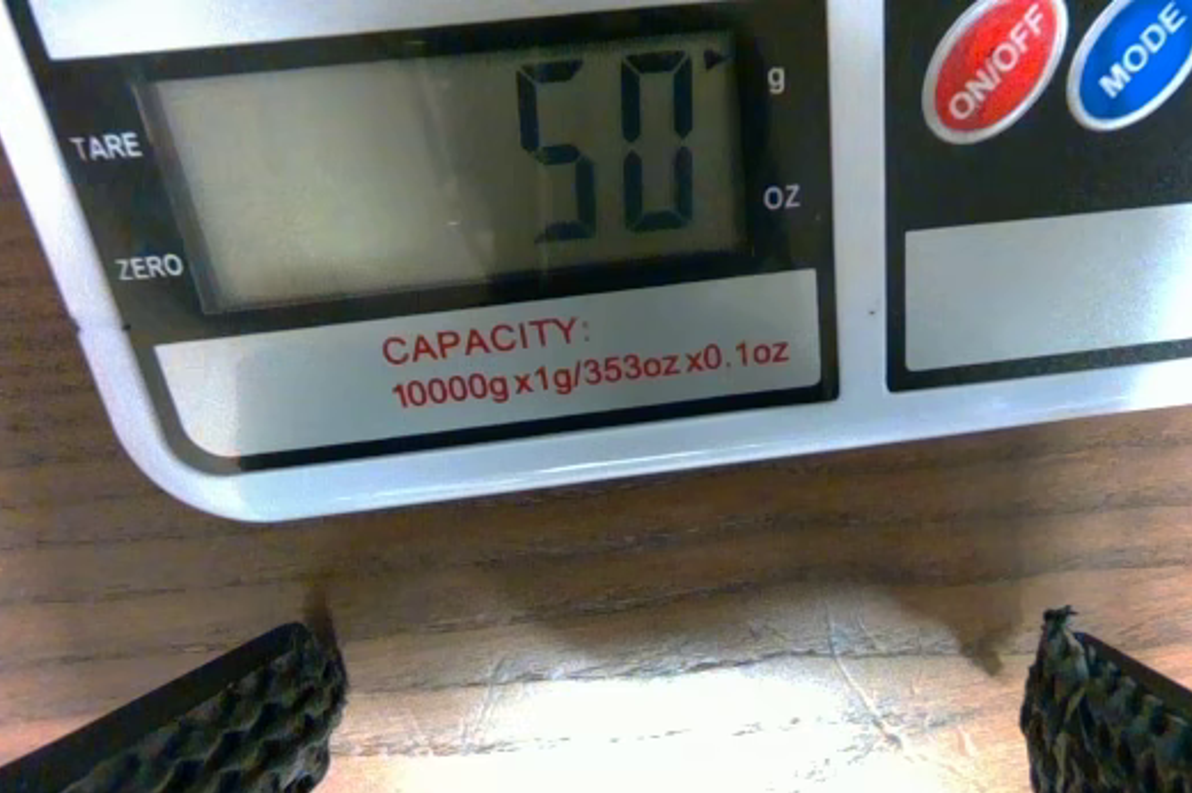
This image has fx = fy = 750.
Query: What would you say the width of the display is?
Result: About 0.020 m.
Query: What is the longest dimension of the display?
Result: About 0.051 m.
